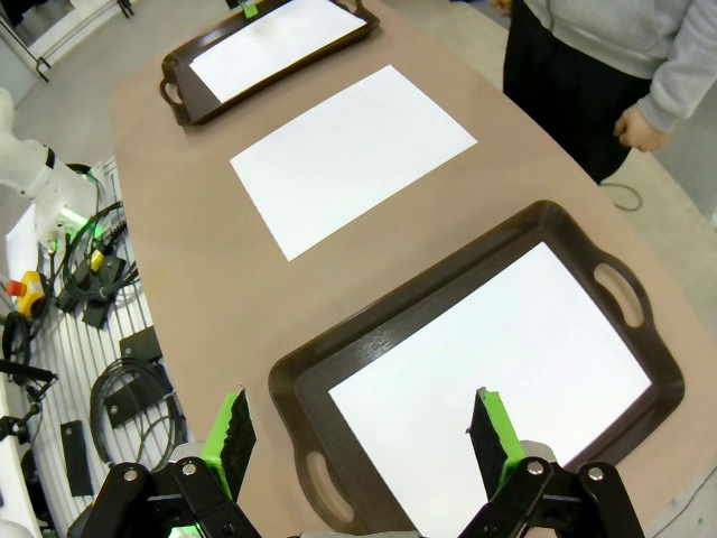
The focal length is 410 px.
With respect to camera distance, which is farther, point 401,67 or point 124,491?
point 401,67

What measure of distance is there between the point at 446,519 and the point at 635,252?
1.236 feet

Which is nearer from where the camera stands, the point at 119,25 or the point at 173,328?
the point at 173,328

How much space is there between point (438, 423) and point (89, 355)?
682 millimetres

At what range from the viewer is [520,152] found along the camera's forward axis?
49.3cm

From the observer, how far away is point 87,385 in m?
0.651

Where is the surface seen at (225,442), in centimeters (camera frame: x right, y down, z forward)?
(-4.0, 4.9, 10.9)

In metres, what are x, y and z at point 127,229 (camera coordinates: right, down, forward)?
(-0.488, -0.101, 0.749)

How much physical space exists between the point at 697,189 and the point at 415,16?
1.708m

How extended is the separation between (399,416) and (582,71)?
0.635 meters

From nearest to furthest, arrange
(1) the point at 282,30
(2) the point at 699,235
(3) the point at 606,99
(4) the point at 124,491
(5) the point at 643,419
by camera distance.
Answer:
(4) the point at 124,491 → (5) the point at 643,419 → (3) the point at 606,99 → (1) the point at 282,30 → (2) the point at 699,235

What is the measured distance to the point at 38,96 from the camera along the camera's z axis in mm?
2634

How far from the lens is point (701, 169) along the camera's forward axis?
51.19 inches

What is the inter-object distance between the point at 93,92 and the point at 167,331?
113.65 inches

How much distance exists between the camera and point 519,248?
439 millimetres

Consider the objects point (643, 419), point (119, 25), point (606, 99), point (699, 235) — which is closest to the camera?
point (643, 419)

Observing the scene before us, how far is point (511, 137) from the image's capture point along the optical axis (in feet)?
1.654

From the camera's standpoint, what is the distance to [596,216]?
1.449ft

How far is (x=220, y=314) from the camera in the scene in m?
0.490

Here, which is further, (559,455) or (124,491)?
(559,455)

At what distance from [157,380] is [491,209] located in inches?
22.81

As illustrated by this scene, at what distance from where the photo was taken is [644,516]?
307 mm

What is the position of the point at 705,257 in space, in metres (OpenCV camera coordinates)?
(1.371, -0.080, 1.184)
